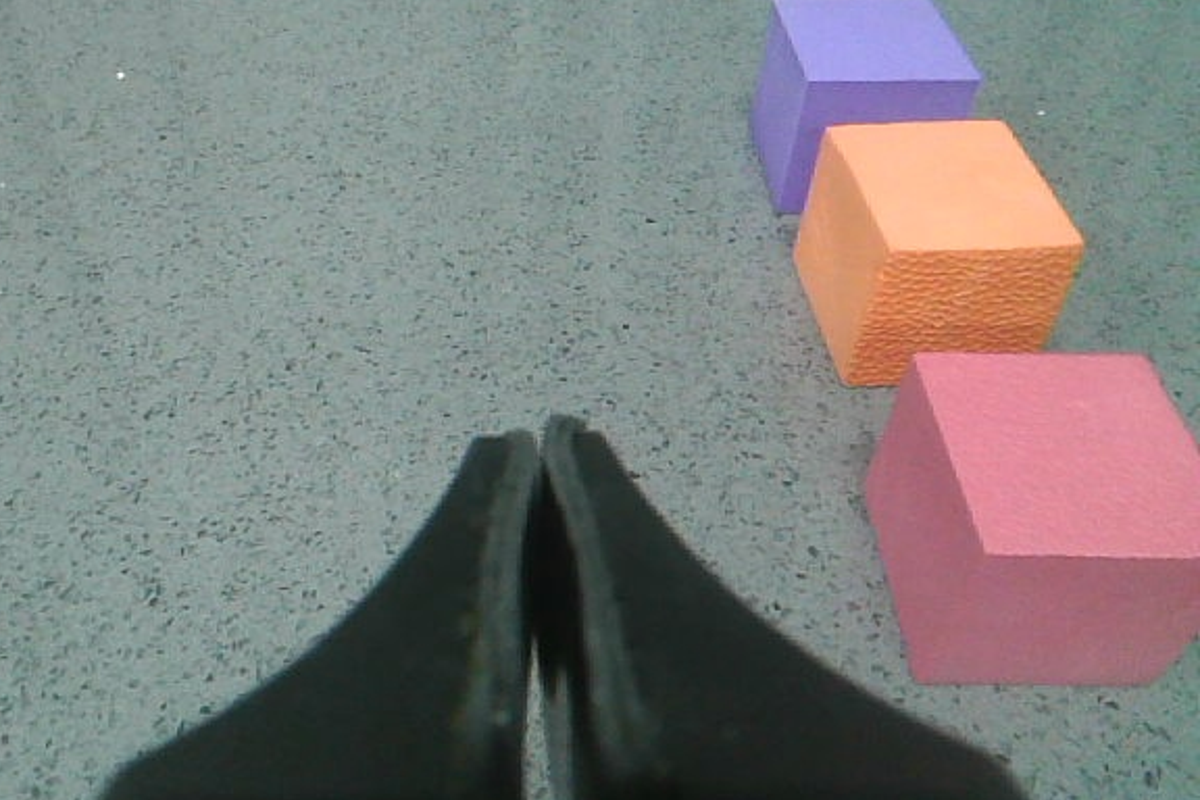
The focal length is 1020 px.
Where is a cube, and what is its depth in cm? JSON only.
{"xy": [938, 246], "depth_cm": 29.1}
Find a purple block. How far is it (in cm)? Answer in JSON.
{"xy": [846, 59], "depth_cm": 36.8}
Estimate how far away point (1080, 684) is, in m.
0.257
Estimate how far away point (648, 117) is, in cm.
44.3
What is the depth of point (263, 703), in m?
0.065
